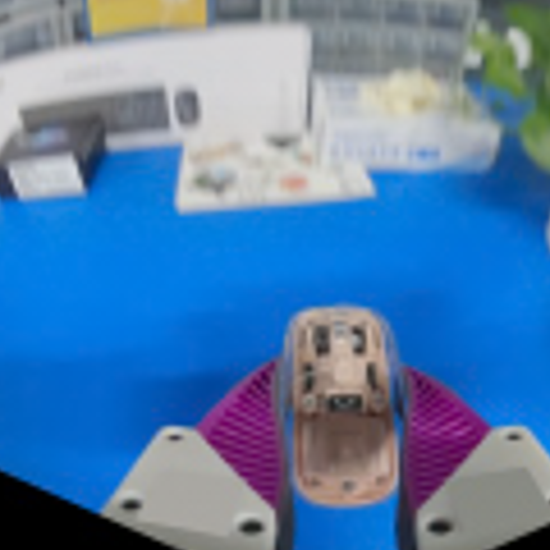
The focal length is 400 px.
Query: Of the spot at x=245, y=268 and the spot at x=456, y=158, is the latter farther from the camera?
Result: Yes.
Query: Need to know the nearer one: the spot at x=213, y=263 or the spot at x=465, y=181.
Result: The spot at x=213, y=263.
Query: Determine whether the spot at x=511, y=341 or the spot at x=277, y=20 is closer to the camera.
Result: The spot at x=511, y=341.
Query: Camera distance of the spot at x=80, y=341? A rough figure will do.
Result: 30 centimeters.
